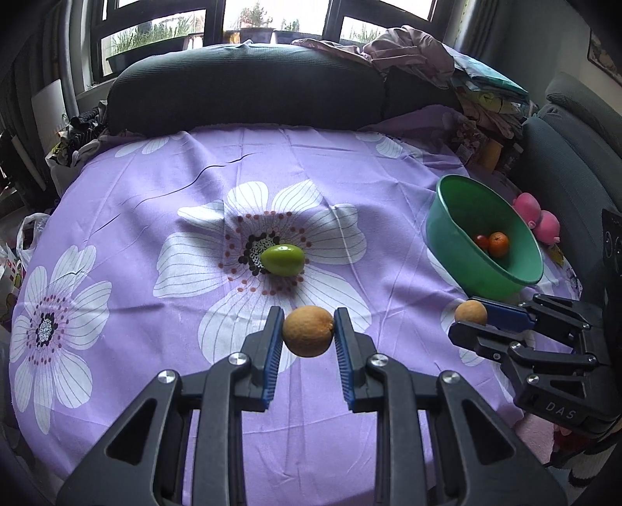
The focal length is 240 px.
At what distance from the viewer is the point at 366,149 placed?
18.13 inches

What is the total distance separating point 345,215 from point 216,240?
150mm

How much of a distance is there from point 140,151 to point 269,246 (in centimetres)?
38.8

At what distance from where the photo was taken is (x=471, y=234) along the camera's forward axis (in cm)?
34.0

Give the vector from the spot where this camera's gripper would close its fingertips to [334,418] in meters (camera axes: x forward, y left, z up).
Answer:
(0.025, -0.018, -0.094)

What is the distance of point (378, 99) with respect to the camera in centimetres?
53.0

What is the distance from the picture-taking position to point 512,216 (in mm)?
294

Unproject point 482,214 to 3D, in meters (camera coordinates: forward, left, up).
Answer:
(0.336, -0.298, 0.070)

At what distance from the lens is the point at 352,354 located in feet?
0.27

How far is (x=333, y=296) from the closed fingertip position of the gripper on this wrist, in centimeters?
11.5

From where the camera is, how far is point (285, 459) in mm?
120

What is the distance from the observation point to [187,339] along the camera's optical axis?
16.7cm

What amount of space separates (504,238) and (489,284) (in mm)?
153

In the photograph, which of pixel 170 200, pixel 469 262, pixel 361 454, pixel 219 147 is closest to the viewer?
pixel 361 454

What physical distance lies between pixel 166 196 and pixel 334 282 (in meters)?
0.26

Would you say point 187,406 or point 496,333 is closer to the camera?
point 187,406

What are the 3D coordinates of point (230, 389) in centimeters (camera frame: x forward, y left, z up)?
(6.2, 2.5, -4.2)

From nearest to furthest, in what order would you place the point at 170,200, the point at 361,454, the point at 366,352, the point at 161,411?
the point at 161,411
the point at 366,352
the point at 361,454
the point at 170,200

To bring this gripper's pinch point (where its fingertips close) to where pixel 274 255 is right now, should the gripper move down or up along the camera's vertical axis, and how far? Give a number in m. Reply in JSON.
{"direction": "up", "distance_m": 0.034}

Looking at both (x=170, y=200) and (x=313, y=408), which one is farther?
(x=170, y=200)

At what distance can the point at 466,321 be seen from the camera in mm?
124

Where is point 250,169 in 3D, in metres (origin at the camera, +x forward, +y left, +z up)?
(0.352, 0.097, 0.134)

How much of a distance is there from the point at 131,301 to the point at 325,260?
0.694 ft

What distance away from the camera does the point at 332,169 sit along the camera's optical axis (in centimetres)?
39.1

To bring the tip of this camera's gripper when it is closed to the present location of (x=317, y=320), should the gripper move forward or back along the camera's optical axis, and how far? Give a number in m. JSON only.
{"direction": "back", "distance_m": 0.025}

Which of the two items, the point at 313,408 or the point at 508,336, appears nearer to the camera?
the point at 508,336

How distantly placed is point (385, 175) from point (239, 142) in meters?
0.28
